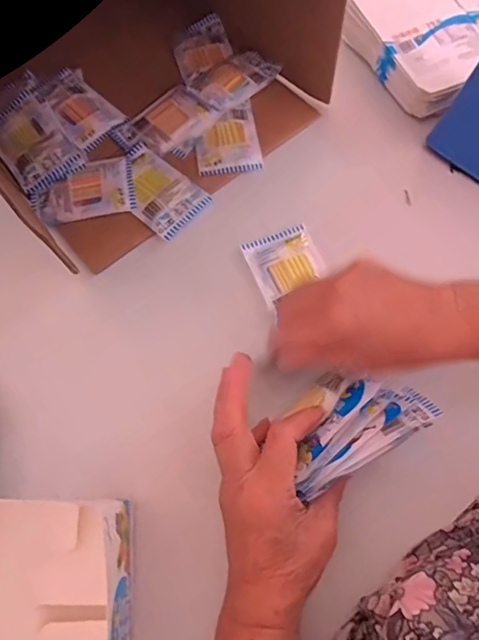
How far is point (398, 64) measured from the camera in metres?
0.456

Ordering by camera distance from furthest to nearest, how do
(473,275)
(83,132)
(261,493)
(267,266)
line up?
(473,275), (83,132), (267,266), (261,493)

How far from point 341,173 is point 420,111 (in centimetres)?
9.8

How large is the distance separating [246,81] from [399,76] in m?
0.159

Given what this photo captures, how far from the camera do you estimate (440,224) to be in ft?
1.690

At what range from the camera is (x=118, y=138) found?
0.469 meters

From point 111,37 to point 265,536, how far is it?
607 mm

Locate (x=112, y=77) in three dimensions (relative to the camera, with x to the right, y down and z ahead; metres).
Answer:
(-0.168, -0.322, 0.592)

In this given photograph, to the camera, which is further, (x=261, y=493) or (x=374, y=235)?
(x=374, y=235)

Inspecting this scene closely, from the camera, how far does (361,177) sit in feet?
1.674

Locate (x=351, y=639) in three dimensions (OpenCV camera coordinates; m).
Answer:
(0.070, 0.200, 0.278)

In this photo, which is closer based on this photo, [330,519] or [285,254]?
[330,519]

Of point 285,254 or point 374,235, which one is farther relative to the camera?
point 374,235

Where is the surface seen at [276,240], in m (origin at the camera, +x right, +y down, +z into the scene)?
(0.035, -0.074, 0.418)

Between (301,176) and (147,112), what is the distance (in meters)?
0.183

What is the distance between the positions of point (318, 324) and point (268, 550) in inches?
5.64

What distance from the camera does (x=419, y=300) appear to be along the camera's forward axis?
0.291 m

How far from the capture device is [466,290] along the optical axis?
289 millimetres

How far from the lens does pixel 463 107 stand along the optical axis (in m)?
0.404

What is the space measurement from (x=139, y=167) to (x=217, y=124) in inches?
3.67

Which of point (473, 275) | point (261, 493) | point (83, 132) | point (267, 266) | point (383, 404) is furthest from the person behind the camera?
point (473, 275)

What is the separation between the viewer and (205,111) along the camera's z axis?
0.463 m

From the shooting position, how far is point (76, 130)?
0.462 metres
